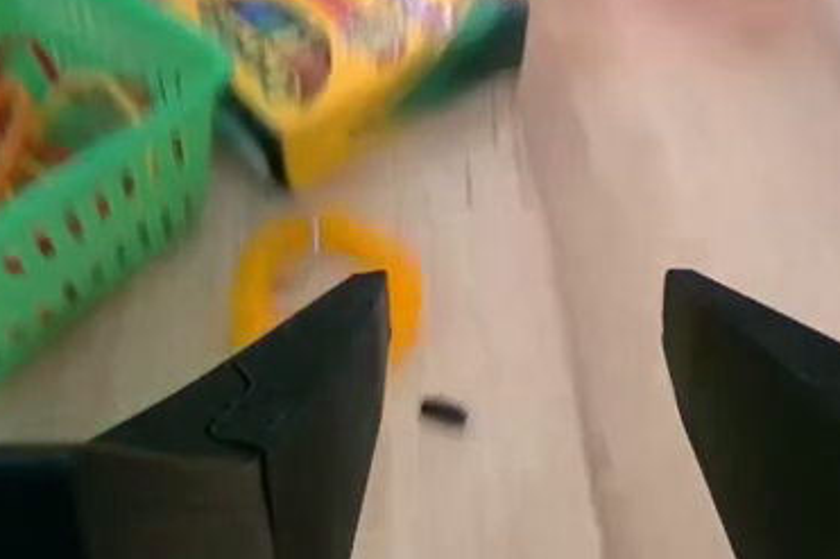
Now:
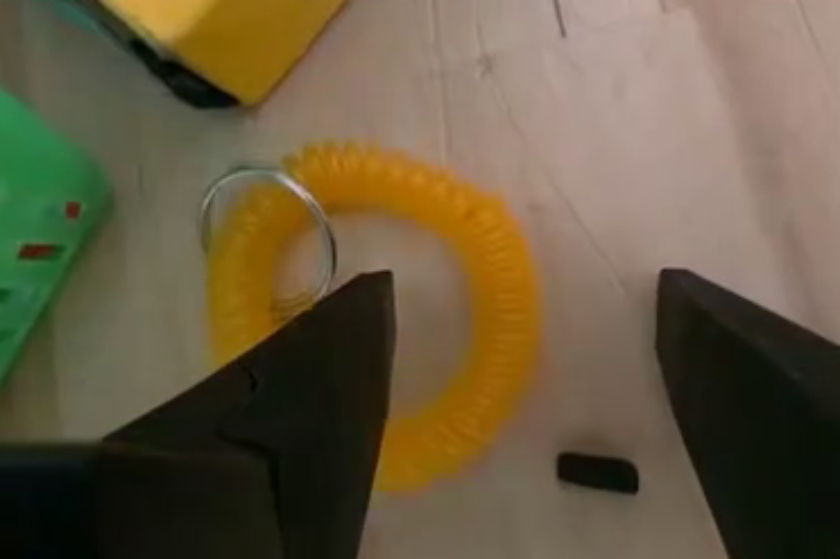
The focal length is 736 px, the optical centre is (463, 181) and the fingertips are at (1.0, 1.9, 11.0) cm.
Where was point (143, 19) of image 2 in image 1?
[275, 123]
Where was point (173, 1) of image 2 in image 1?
[293, 119]
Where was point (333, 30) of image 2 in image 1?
[348, 170]
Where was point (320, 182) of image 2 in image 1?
[321, 234]
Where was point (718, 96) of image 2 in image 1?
[545, 241]
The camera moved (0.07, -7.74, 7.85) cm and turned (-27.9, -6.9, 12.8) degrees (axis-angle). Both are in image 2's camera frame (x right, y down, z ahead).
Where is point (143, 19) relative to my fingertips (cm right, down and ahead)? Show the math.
Same point in image 1: (275, 123)
Lens distortion: small
With the camera's turn undone = (275, 123) rotated by (27.9, 6.9, -12.8) degrees = (292, -232)
Disparity in y = -232 - 19 = -251 px
Pixels from centre = -232 - 181 = -413 px
Depth = (focal length * move down - pixels from centre * move ahead) / disparity = (736 * (-7.74) - (-413) * 7.85) / (-251) = (-5696.64 - (-3242.05)) / (-251) = -2454.59 / (-251) = 9.8 cm
Right of the camera = (x - centre x) * depth / focal length = (143 - 463) * 9.8 / 736 = -4.3 cm
Down from the camera = (y - centre y) * depth / focal length = (19 - 181) * 9.8 / 736 = -2.2 cm
Offset = (right, down, depth) - fingertips = (-4.3, -2.2, 9.8) - (1.0, 1.9, 11.0) = (-5.3, -4.1, -1.2) cm
If I closed now, would that point be between the fingertips? no
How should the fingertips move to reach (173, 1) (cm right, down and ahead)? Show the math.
Same point in image 1: (293, 119)
Lens distortion: small
With the camera's turn undone = (293, 119) rotated by (27.9, 6.9, -12.8) degrees = (310, -243)
Disparity in y = -243 - 1 = -244 px
Pixels from centre = -243 - 181 = -424 px
Depth = (focal length * move down - pixels from centre * move ahead) / disparity = (736 * (-7.74) - (-424) * 7.85) / (-244) = (-5696.64 - (-3328.4)) / (-244) = -2368.24 / (-244) = 9.7 cm
Right of the camera = (x - centre x) * depth / focal length = (173 - 463) * 9.7 / 736 = -3.8 cm
Down from the camera = (y - centre y) * depth / focal length = (1 - 181) * 9.7 / 736 = -2.4 cm
Offset = (right, down, depth) - fingertips = (-3.8, -2.4, 9.7) - (1.0, 1.9, 11.0) = (-4.8, -4.3, -1.3) cm
If I closed now, would that point be between the fingertips? no
